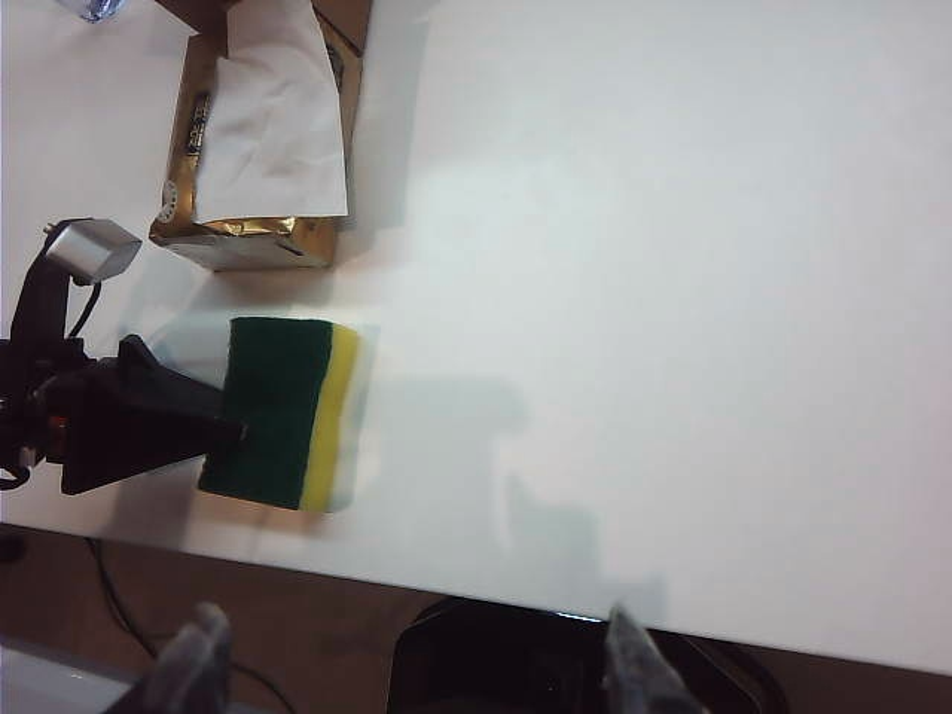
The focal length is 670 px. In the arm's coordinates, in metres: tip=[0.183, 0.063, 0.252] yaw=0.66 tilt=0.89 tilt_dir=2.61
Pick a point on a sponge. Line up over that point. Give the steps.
Sponge: at (289, 365)
Where the gripper would land: (684, 567)
Error right in the image ≈ -0.204 m
Error up in the image ≈ 0.100 m
Image right, in the arm's axes = (cos(yaw), sin(yaw)) = (cos(0.66), sin(0.66)) = (0.790, 0.613)
Image up, in the arm's axes = (-sin(yaw), cos(yaw)) = (-0.613, 0.790)
Move = error right × image right + error up × image up = -0.204 × (0.790, 0.613) + 0.100 × (-0.613, 0.790) = (-0.222, -0.046) m
Goal = tip + move = (0.183, 0.063) + (-0.222, -0.046) = (-0.039, 0.017) m
Length of the move = √((-0.222)² + (-0.046)²) = 0.227 m
Lined up to begin with (within 0.02 m)? 0.227 ≥ 0.02, so no
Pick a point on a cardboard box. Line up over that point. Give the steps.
Cardboard box: at (259, 241)
Where the gripper would land: (684, 567)
Error right in the image ≈ -0.214 m
Error up in the image ≈ 0.168 m
Image right, in the arm's axes = (cos(yaw), sin(yaw)) = (cos(0.66), sin(0.66)) = (0.790, 0.613)
Image up, in the arm's axes = (-sin(yaw), cos(yaw)) = (-0.613, 0.790)
Move = error right × image right + error up × image up = -0.214 × (0.790, 0.613) + 0.168 × (-0.613, 0.790) = (-0.272, 0.002) m
Goal = tip + move = (0.183, 0.063) + (-0.272, 0.002) = (-0.089, 0.065) m
Length of the move = √((-0.272)² + 0.002²) = 0.272 m
Lined up to begin with (within 0.02 m)? 0.272 ≥ 0.02, so no
